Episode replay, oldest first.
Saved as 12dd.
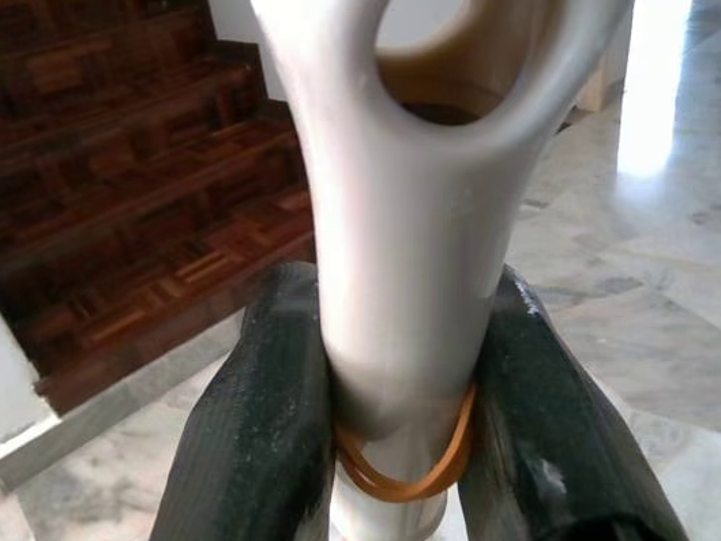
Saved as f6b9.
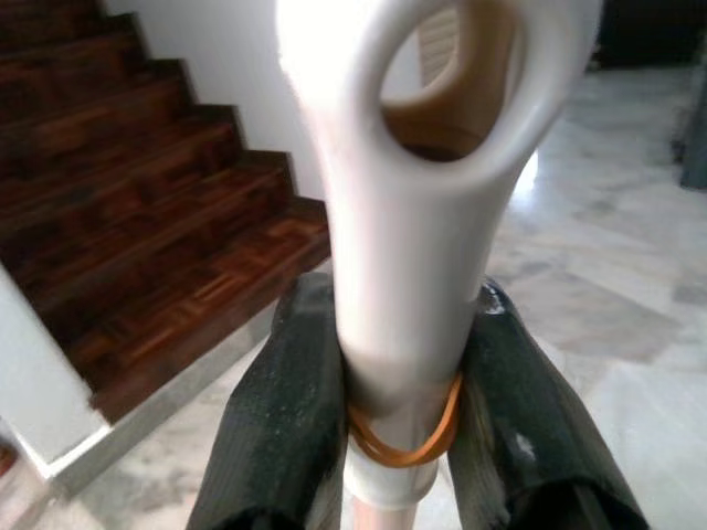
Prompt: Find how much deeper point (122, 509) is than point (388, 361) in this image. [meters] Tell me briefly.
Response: Close to 0.861 metres.

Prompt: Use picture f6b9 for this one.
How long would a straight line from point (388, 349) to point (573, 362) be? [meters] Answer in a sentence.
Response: That's roughly 1.110 metres.

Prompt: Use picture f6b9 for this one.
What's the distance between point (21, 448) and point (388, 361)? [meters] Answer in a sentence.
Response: I get 1.382 metres.

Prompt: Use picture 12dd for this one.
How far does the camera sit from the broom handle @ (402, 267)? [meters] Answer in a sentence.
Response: That's 0.058 metres.

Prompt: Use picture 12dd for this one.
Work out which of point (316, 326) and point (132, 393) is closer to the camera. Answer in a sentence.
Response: It's point (316, 326).

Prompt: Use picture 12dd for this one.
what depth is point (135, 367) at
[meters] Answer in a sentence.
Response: Point (135, 367) sits about 1.127 metres away.

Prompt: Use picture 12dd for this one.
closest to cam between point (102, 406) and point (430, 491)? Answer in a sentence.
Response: The nearer one is point (430, 491).

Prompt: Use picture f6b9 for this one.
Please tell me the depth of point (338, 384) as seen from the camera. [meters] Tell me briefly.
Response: About 0.065 metres from the camera.

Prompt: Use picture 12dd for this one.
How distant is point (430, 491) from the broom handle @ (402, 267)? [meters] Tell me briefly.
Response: 0.035 metres or so.

